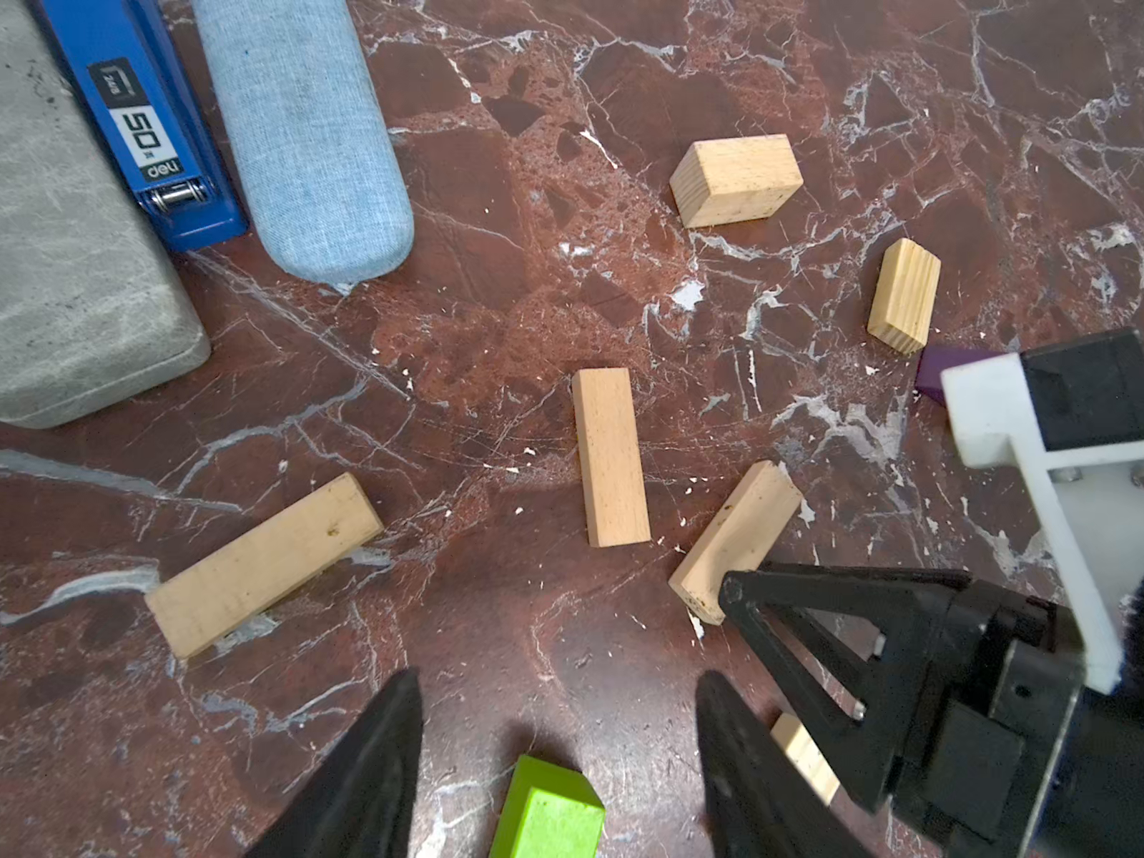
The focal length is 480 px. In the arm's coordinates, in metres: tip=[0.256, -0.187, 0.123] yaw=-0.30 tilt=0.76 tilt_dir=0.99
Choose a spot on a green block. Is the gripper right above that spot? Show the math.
Green block: at (555, 811)
Going straight down, the gripper lands at: (489, 630)
Gap right in the picture ≈ 0.021 m
Gap up in the picture ≈ -0.054 m
Picture right, in the arm's axes = (cos(yaw), sin(yaw)) = (cos(-0.30), sin(-0.30)) = (0.955, -0.296)
Picture up, in the arm's axes = (-sin(yaw), cos(yaw)) = (0.296, 0.955)
Move = gap right * picture right + gap up * picture up = 0.021 * (0.955, -0.296) + (-0.054) * (0.296, 0.955) = (0.004, -0.058) m
Goal = tip + move = (0.256, -0.187) + (0.004, -0.058) = (0.260, -0.245) m
Length of the move = sqrt(0.004^2 + (-0.058)^2) = 0.058 m
Lined up (within 0.02 m)? 0.058 >= 0.02, so no
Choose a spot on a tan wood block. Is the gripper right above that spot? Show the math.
Tan wood block: at (292, 546)
Going straight down, the gripper lands at: (489, 630)
Gap right in the picture ≈ -0.076 m
Gap up in the picture ≈ 0.032 m
Picture right, in the arm's axes = (cos(yaw), sin(yaw)) = (cos(-0.30), sin(-0.30)) = (0.955, -0.296)
Picture up, in the arm's axes = (-sin(yaw), cos(yaw)) = (0.296, 0.955)
Move = gap right * picture right + gap up * picture up = -0.076 * (0.955, -0.296) + 0.032 * (0.296, 0.955) = (-0.063, 0.053) m
Goal = tip + move = (0.256, -0.187) + (-0.063, 0.053) = (0.193, -0.134) m
Length of the move = sqrt((-0.063)^2 + 0.053^2) = 0.082 m
Lined up (within 0.02 m)? 0.082 >= 0.02, so no
